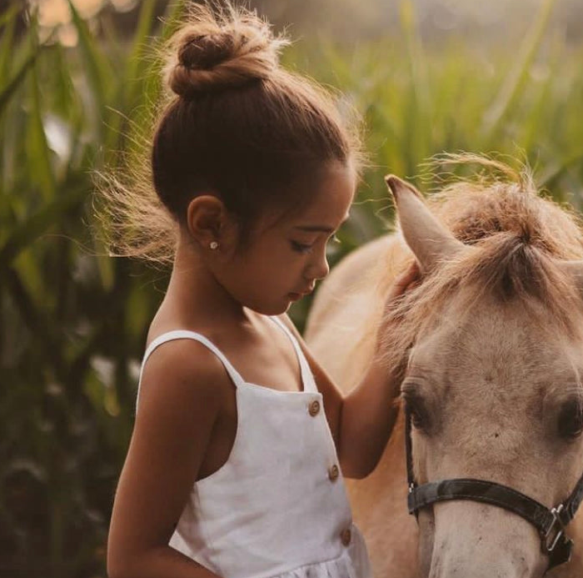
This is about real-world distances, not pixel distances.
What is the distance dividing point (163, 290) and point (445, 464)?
6.07 feet

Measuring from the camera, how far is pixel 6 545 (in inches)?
128

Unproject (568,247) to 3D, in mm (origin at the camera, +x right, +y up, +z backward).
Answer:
(434, 66, -1659)

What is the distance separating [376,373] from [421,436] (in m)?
0.17

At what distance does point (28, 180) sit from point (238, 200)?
6.81 feet

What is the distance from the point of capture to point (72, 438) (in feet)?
10.4

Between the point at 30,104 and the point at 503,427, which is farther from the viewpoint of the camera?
the point at 30,104

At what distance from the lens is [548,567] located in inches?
60.2

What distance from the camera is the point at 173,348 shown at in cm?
137

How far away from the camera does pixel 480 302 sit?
1508 millimetres

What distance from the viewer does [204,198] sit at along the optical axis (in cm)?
138

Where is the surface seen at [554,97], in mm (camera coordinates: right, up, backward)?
(1408, 1026, -5717)

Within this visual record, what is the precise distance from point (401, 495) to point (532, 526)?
1.92 feet

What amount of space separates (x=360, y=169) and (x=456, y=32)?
5835 mm

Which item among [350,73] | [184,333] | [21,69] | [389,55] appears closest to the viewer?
[184,333]

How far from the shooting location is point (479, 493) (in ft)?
4.52

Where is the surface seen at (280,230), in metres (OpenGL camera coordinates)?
(-0.01, 0.08, -1.41)

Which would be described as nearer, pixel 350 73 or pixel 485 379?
pixel 485 379

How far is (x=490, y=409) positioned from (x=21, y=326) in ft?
6.50

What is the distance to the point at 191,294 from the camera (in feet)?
4.78

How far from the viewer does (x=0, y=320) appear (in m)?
3.10

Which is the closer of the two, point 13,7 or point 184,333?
point 184,333

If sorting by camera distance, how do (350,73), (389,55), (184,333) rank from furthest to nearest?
(389,55) → (350,73) → (184,333)
